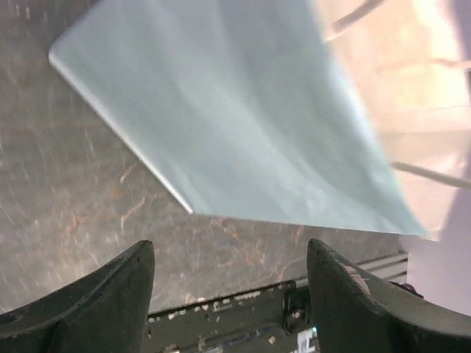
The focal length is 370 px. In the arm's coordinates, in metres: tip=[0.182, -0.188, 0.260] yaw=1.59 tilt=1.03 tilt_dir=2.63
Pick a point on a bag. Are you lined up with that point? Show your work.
Bag: at (268, 127)
Where the gripper would land if lowered vertically: (60, 215)
Offset right in the image ≈ 0.066 m
Offset up in the image ≈ 0.062 m
Image right, in the arm's axes = (cos(yaw), sin(yaw)) = (cos(1.59), sin(1.59)) = (-0.019, 1.000)
Image up, in the arm's axes = (-sin(yaw), cos(yaw)) = (-1.000, -0.019)
Move = offset right · image right + offset up · image up = 0.066 · (-0.019, 1.000) + 0.062 · (-1.000, -0.019) = (-0.063, 0.065) m
New position = tip + move = (0.182, -0.188) + (-0.063, 0.065) = (0.119, -0.123) m
Length of the move = √((-0.063)² + 0.065²) = 0.091 m
Lined up (within 0.02 m)? 0.091 ≥ 0.02, so no
